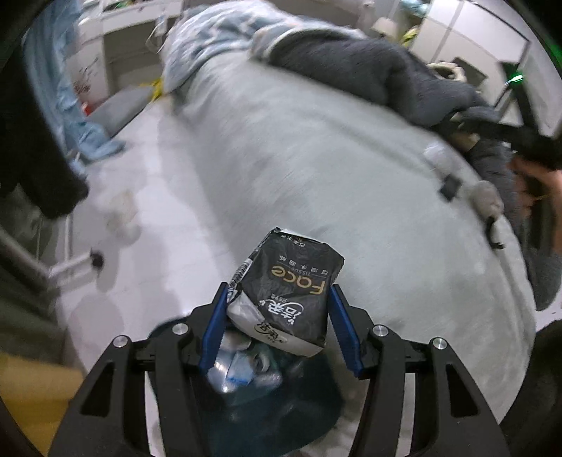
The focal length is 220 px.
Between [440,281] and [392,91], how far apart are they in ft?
1.180

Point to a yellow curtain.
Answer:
(32, 397)

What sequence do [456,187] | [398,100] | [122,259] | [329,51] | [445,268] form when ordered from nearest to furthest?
[445,268] → [456,187] → [329,51] → [398,100] → [122,259]

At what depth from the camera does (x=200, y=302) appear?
50.9cm

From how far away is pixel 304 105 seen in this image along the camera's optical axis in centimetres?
25.7

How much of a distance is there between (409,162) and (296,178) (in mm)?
151

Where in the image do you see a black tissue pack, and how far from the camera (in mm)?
(292, 292), 106 mm

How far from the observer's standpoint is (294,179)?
227 millimetres

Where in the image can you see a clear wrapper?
(434, 155)

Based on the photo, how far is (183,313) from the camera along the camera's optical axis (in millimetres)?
484

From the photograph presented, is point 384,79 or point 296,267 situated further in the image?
point 384,79

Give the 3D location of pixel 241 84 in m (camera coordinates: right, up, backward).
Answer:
(-0.066, 0.259, -0.310)

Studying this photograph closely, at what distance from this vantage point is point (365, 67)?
0.262 metres

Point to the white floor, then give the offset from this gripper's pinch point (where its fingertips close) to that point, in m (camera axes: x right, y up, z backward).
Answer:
(148, 197), offset (-0.444, 0.155, -0.501)

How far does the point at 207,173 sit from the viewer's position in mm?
489

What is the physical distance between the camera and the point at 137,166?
27.11 inches

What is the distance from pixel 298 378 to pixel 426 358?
0.468 metres

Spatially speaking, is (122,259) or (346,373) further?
(122,259)

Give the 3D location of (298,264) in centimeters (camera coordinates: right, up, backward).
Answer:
(1.1, -1.8, -12.0)

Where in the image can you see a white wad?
(487, 199)

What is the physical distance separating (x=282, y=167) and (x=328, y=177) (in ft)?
0.187

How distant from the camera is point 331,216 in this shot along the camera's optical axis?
0.650ft

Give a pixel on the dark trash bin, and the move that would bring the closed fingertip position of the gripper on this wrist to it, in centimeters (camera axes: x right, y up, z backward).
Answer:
(281, 415), offset (0.7, -40.1, -24.8)
